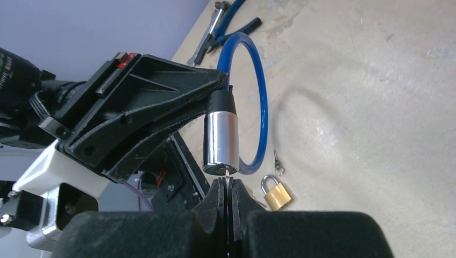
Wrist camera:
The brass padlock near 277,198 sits 34.8 cm from the camera.
